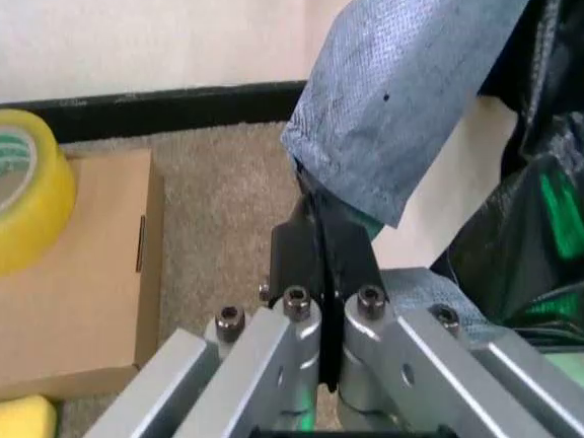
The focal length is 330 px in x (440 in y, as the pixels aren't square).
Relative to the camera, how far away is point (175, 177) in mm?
430

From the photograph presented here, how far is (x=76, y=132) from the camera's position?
428 millimetres

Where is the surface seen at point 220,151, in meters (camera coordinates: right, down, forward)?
(-0.098, -0.070, 0.454)

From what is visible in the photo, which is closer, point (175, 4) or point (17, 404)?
point (17, 404)

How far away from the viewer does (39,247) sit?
297 millimetres

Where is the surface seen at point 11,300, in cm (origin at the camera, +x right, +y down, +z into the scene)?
(-24.4, 5.3, 27.8)

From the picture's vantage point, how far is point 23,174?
340 millimetres

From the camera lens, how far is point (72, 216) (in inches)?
12.71

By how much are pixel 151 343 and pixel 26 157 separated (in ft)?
0.642

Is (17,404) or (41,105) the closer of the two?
(17,404)

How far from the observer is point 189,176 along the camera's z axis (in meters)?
0.433

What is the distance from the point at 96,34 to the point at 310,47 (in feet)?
0.831

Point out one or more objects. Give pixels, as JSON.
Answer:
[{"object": "stretched greyish bag", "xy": [408, 80]}]

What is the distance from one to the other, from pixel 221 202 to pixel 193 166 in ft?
0.194

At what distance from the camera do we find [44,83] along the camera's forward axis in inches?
15.19

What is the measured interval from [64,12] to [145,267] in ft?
0.734

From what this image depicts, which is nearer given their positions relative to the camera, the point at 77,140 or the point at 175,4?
the point at 175,4

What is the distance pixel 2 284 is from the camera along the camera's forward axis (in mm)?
283
